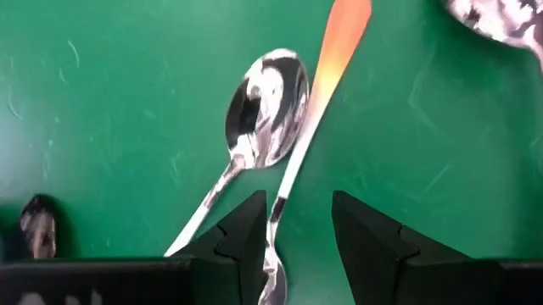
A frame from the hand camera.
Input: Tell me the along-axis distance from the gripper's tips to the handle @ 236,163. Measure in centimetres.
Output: ~1.8 centimetres.
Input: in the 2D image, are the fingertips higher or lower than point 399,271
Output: Higher.
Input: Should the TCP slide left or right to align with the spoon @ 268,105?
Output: Left.
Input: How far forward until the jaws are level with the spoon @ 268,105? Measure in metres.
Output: ~0.021 metres.
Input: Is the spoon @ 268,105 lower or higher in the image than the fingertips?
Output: Higher.
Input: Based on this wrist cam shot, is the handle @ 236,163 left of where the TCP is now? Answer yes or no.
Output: Yes.
